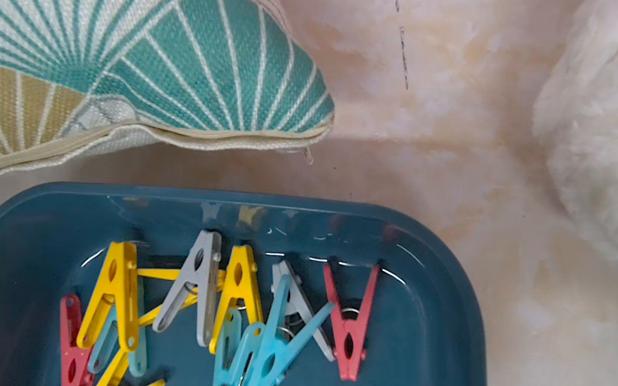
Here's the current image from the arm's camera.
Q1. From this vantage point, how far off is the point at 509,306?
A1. Roughly 8.4 in.

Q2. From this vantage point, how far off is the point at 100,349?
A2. Roughly 9.2 in.

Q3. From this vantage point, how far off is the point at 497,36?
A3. Roughly 10.0 in.

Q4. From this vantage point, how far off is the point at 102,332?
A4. Roughly 9.2 in.

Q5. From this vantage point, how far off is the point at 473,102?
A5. Roughly 9.7 in.

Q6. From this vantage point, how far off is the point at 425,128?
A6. Roughly 9.7 in.

